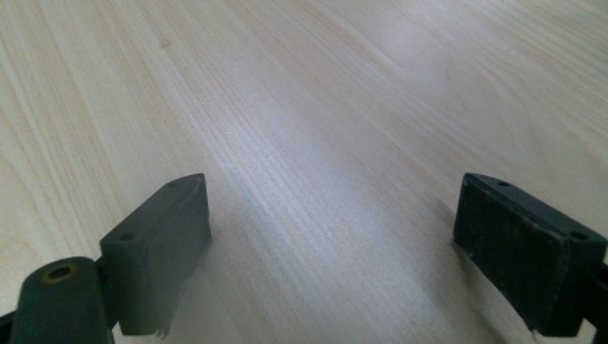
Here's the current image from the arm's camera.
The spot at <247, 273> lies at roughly 0.098 m from the camera.
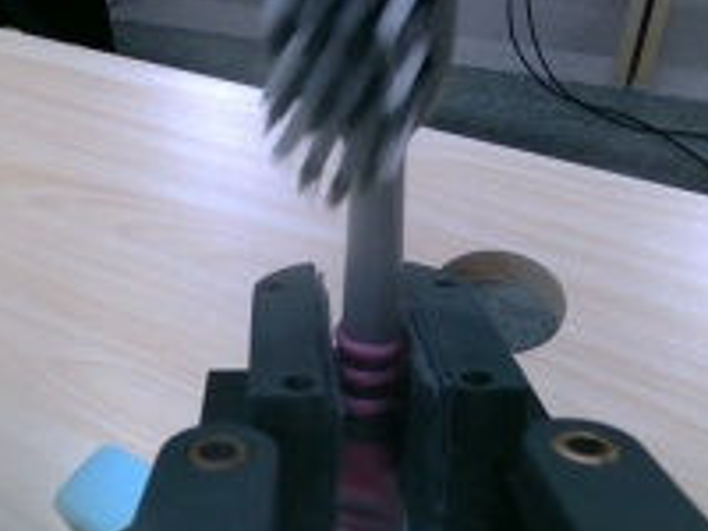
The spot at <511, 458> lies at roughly 0.079 m from the camera.
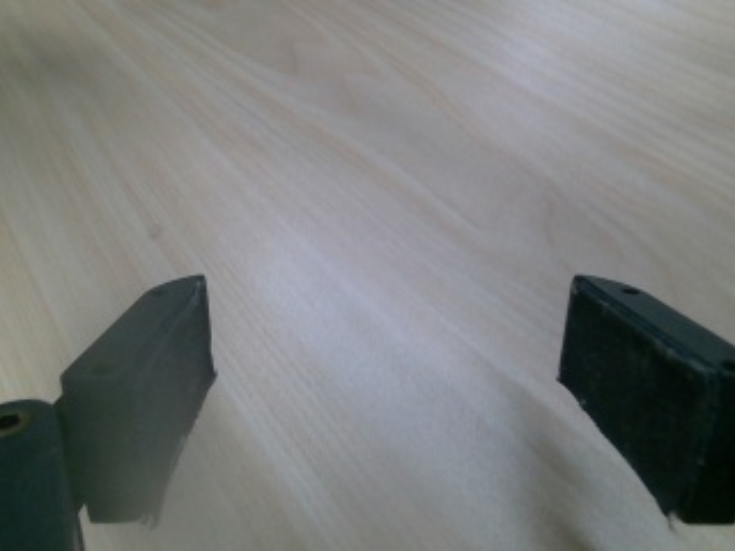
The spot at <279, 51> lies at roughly 0.226 m from the camera.
